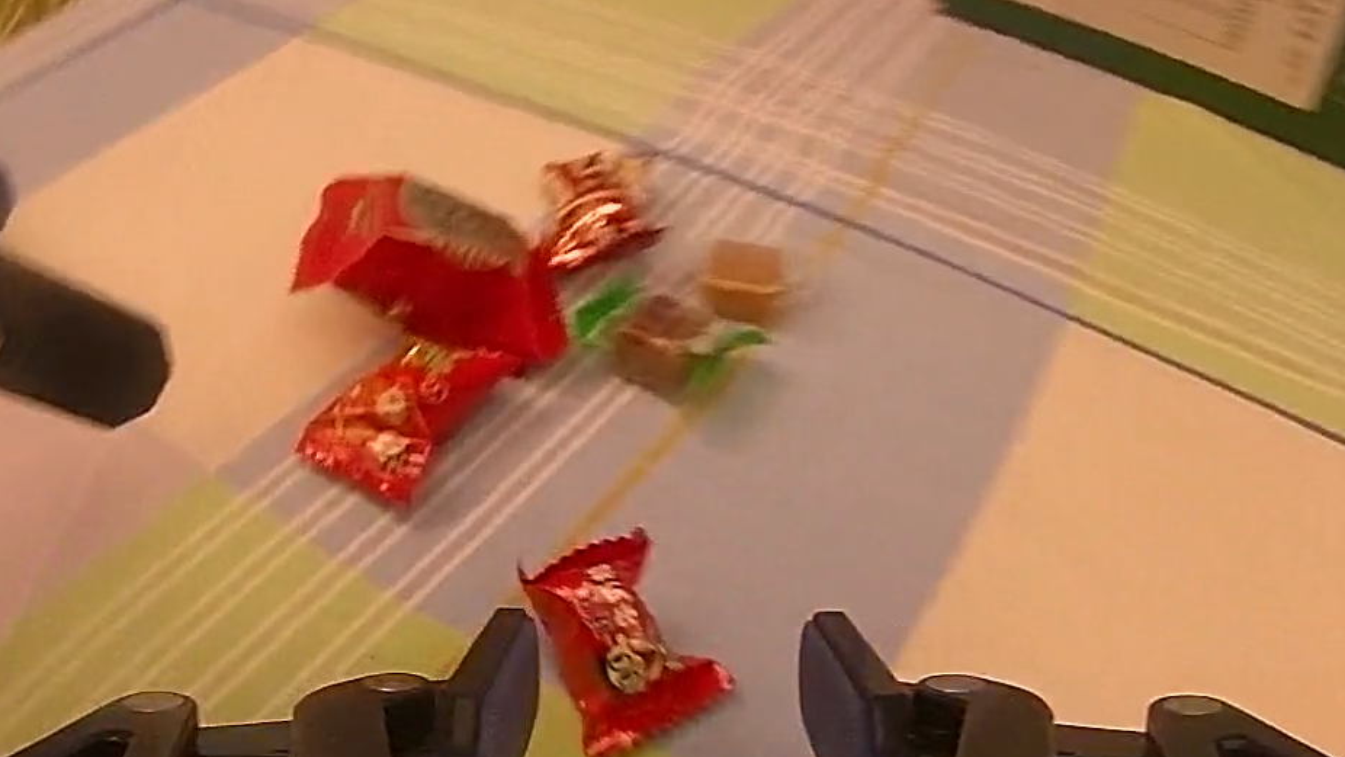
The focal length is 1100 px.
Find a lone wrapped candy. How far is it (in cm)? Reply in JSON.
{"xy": [619, 656], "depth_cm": 19.3}
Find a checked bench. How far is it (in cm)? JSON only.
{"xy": [1178, 419], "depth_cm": 27.2}
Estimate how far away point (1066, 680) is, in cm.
21.1
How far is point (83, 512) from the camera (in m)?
0.223
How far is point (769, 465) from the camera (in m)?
0.250
